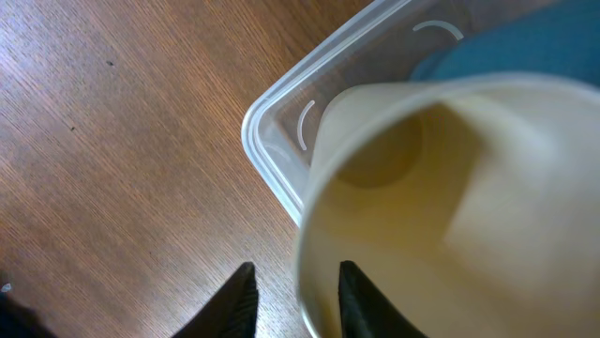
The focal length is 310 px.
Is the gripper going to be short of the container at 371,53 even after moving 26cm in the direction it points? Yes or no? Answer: No
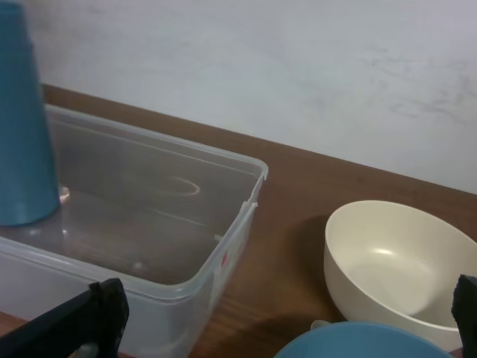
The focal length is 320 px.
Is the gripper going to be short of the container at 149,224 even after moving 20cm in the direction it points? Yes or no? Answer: Yes
